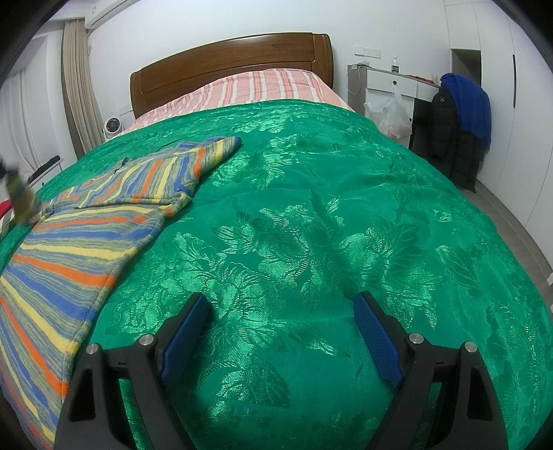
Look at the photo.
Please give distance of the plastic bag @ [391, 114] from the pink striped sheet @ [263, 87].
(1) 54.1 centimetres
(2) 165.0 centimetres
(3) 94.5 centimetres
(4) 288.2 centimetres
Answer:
(3)
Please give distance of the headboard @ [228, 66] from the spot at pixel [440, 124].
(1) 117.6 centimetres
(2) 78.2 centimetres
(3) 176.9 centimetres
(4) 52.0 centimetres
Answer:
(3)
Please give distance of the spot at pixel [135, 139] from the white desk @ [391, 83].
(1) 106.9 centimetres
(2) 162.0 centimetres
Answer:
(2)
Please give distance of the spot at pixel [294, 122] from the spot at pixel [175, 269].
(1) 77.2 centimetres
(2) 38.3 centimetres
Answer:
(2)
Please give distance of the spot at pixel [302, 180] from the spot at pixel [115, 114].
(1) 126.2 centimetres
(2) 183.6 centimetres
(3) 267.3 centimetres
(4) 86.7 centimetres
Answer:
(3)
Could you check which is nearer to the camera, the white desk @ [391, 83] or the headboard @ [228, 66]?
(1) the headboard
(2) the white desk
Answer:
(2)
